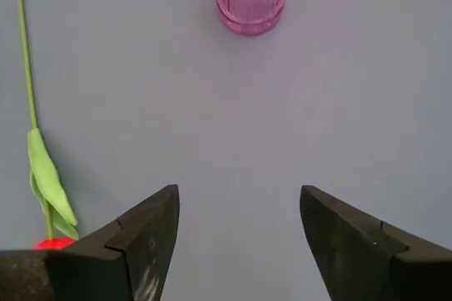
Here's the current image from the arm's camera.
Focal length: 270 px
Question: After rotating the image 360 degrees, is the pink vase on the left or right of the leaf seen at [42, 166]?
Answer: right

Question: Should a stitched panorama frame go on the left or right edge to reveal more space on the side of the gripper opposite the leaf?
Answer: right

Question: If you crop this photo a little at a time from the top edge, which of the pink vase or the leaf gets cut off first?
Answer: the pink vase

